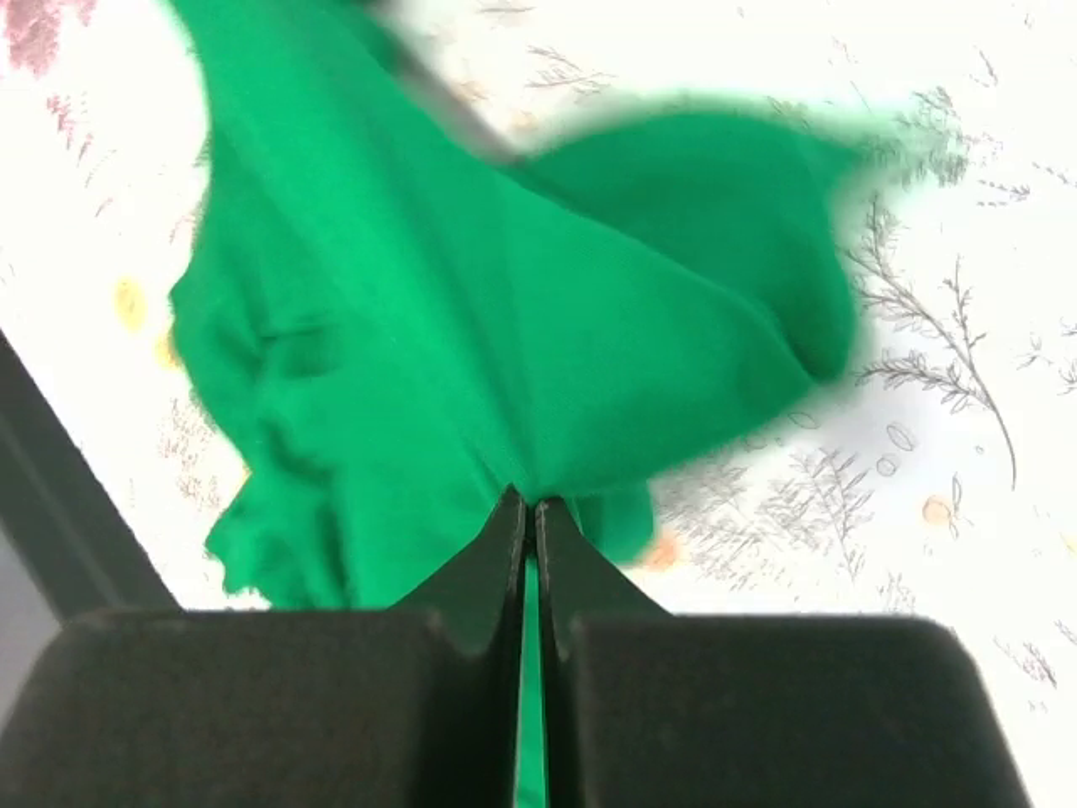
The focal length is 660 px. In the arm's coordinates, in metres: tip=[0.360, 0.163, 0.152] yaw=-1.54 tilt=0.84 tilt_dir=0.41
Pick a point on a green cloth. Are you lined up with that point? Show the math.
Green cloth: at (364, 382)
Going straight down, the gripper lands at: (664, 423)
Gap right in the picture ≈ -0.141 m
Gap up in the picture ≈ 0.014 m
Picture right, in the arm's axes = (cos(yaw), sin(yaw)) = (cos(-1.54), sin(-1.54)) = (0.031, -1.000)
Picture up, in the arm's axes = (-sin(yaw), cos(yaw)) = (1.000, 0.031)
Move = gap right · picture right + gap up · picture up = -0.141 · (0.031, -1.000) + 0.014 · (1.000, 0.031) = (0.010, 0.141) m
Target = tip + move = (0.360, 0.163) + (0.010, 0.141) = (0.370, 0.304) m
Length of the move = √(0.010² + 0.141²) = 0.141 m
Lined up (within 0.02 m)? 0.141 ≥ 0.02, so no
